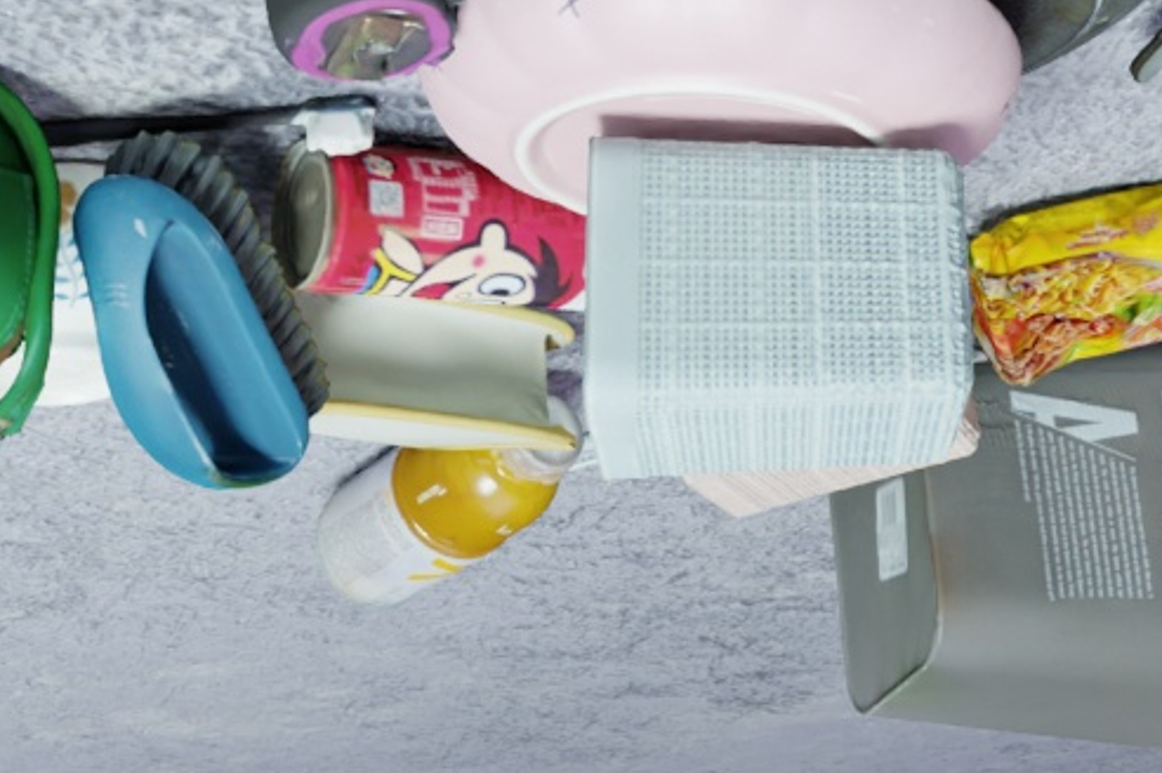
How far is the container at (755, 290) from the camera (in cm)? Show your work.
Opposite edges: (586, 309), (970, 309)
True size across the line of sight ≈ 11.7 cm
Apparent size = 970 - 586 = 384 px
Focal length ≈ 2160 px
Depth = focal length · true size / apparent size = 2160 · 11.7 / 384 = 65.8 cm
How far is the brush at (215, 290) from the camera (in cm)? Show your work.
Opposite edges: (124, 142), (270, 482)
True size across the line of sight ≈ 12.4 cm
Apparent size = √((270 - 124)² + (482 - 142)²) = 370 px
Depth = focal length · true size / apparent size = 2160 · 12.4 / 370 = 72.4 cm
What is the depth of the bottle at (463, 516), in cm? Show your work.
Opposite edges: (329, 582), (573, 450)
True size across the line of sight ≈ 13.4 cm
Apparent size = √((573 - 329)² + (582 - 450)²) = 277 px
Depth = focal length · true size / apparent size = 2160 · 13.4 / 277 = 104.5 cm
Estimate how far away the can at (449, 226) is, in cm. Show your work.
Opposite edges: (272, 214), (586, 238)
True size across the line of sight ≈ 11.3 cm
Apparent size = √((586 - 272)² + (238 - 214)²) = 315 px
Depth = focal length · true size / apparent size = 2160 · 11.3 / 315 = 77.5 cm
